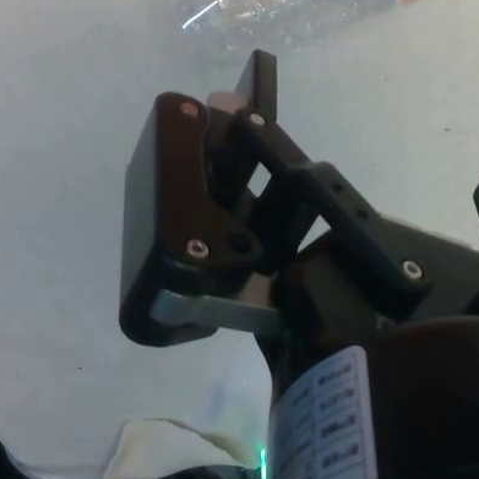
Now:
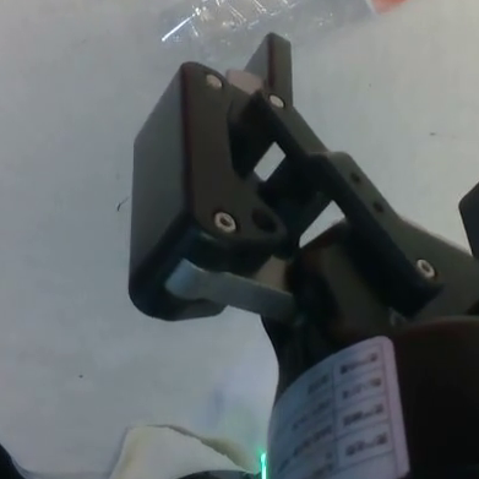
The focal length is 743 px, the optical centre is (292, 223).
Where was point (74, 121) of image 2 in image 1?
[86, 108]
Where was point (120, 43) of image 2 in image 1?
[138, 29]
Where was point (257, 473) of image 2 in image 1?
[256, 468]
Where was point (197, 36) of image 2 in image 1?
[219, 24]
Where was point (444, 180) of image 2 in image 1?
[456, 177]
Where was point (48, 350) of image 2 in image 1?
[49, 341]
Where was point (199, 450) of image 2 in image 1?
[197, 444]
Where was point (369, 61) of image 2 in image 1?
[387, 55]
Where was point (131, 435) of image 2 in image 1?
[129, 429]
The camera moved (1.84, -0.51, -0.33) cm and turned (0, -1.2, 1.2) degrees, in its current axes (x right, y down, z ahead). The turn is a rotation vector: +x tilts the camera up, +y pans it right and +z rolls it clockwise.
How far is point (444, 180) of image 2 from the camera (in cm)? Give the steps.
Match in image 1: (456, 177)
Lens distortion: small
Without the rotation = (456, 177) rotated by (0, 1.2, -1.2) degrees = (471, 173)
Parallax in x = 471 - 444 = 27 px
Pixels from centre = 471 - 292 = 179 px
Depth = (focal length * move right - pixels from centre * move ahead) / parallax = (743 * 1.84 - 179 * (-0.33)) / 27 = (1367.12 - (-59.07)) / 27 = 1426.19 / 27 = 52.8 cm
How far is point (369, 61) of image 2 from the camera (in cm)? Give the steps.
Match in image 1: (387, 55)
Lens distortion: small
Without the rotation = (387, 55) rotated by (0, 1.2, -1.2) degrees = (399, 52)
Parallax in x = 399 - 369 = 30 px
Pixels from centre = 399 - 292 = 107 px
Depth = (focal length * move right - pixels from centre * move ahead) / parallax = (743 * 1.84 - 107 * (-0.33)) / 30 = (1367.12 - (-35.31)) / 30 = 1402.43 / 30 = 46.7 cm
